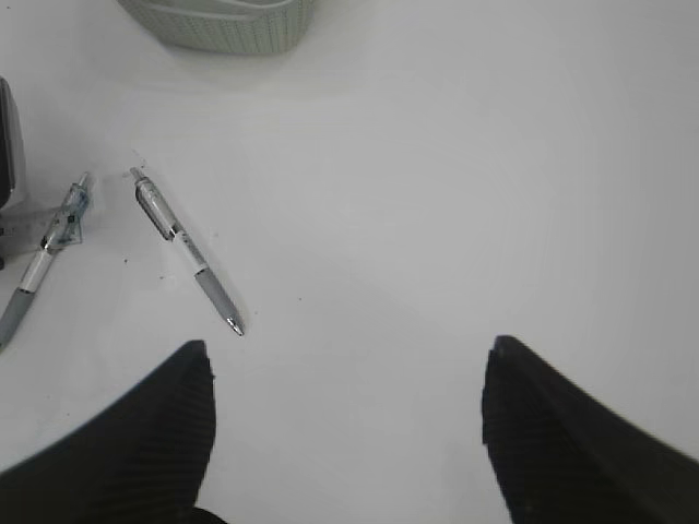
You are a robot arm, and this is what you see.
Lining my fingers up with the grey pen seen at [149, 197] takes a sideways move of 0.141m to the left.
Only counting the approach direction, the grey pen seen at [149, 197] is forward of the fingertip plane by 0.281m.
